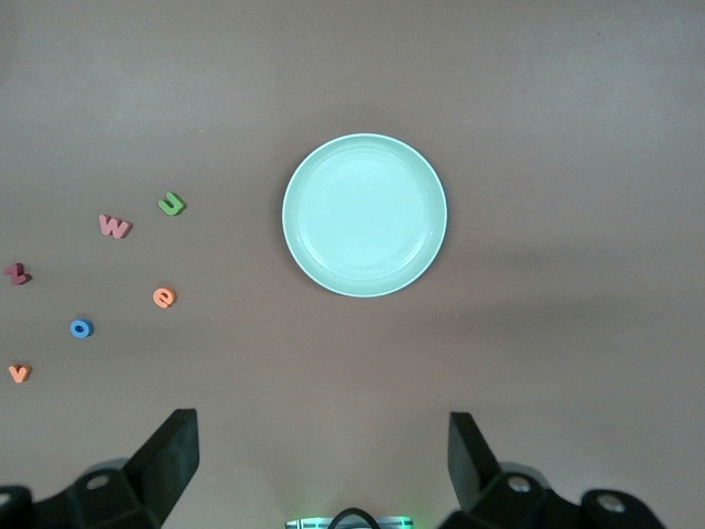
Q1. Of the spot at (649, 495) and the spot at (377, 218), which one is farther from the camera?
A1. The spot at (649, 495) is more distant.

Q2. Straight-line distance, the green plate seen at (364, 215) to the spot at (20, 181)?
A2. It's about 428 mm.

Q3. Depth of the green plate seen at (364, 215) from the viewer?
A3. Its depth is about 534 mm.

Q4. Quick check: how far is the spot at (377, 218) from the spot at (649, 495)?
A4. 599 mm or so.

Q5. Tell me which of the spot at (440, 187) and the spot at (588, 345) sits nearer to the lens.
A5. Going with the spot at (440, 187).

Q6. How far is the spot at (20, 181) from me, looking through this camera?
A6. Approximately 523 mm.

